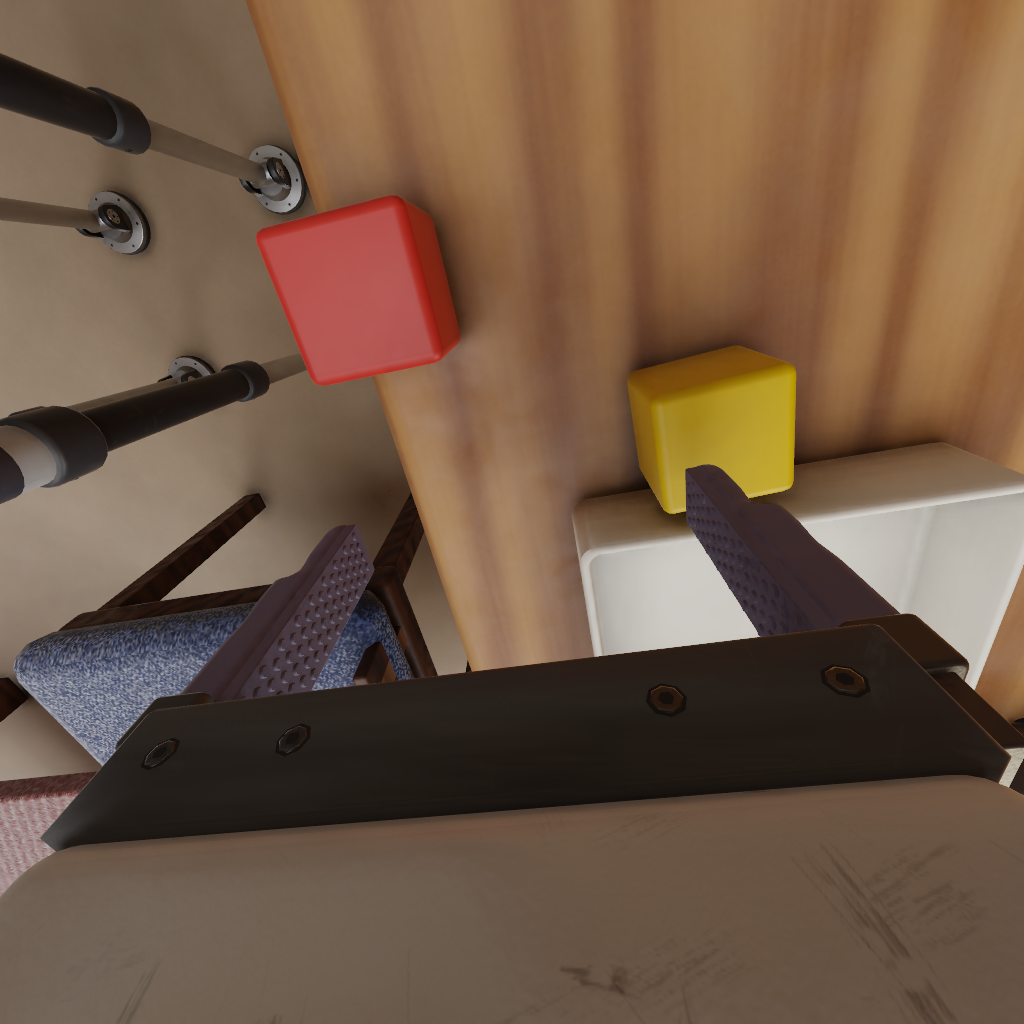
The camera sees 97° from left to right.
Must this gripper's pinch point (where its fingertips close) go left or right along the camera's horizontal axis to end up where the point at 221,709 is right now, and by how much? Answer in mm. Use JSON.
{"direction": "left", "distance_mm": 48}

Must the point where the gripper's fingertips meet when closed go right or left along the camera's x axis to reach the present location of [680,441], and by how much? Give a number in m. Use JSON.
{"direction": "right", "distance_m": 0.060}

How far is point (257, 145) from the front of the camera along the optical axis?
2.498 feet

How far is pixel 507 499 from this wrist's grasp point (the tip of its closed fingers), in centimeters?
8.2

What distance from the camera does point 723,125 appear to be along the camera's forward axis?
16.1 centimetres

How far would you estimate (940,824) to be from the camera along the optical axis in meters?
0.04

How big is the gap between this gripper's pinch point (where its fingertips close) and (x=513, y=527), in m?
0.09

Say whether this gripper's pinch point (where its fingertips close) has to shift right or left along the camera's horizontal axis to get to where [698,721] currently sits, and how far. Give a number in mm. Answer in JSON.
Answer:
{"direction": "right", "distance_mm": 20}

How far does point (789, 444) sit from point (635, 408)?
0.06 meters

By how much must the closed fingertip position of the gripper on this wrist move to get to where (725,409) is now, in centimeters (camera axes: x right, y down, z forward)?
(7.3, -4.0, 0.6)

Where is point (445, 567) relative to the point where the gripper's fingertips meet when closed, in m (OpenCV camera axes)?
(-0.041, 0.028, 0.105)

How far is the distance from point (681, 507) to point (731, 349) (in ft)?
0.23

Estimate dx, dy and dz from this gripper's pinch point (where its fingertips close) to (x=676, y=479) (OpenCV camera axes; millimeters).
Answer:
(61, -16, 19)

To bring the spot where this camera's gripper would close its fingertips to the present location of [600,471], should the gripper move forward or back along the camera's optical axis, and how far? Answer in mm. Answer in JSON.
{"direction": "forward", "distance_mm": 72}

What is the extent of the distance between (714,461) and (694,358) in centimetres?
5.1

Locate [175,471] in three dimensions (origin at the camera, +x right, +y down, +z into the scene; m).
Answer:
(-0.795, -0.096, 1.055)

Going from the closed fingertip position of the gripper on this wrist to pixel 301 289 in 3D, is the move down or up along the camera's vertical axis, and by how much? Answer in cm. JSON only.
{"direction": "up", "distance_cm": 7.6}

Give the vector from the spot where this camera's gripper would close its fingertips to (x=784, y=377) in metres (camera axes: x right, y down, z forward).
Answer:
(0.091, -0.049, 0.000)

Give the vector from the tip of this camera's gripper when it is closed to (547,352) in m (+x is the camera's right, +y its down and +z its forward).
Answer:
(0.014, -0.075, 0.046)

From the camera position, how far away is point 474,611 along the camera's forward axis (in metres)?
0.27
